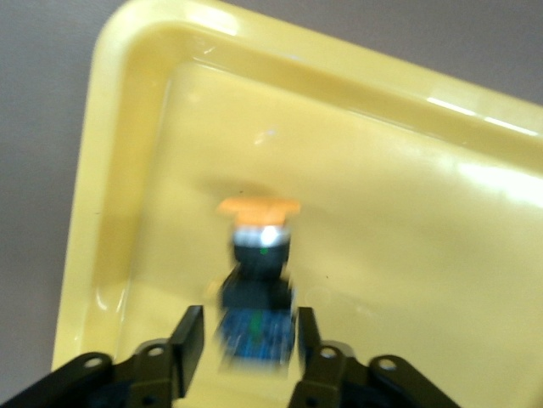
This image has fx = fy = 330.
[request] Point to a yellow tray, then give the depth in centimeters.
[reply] column 356, row 170, 18.2 cm
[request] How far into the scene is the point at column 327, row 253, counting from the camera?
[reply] 19.5 cm.
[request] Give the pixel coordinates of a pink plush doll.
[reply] Can't see any pink plush doll.
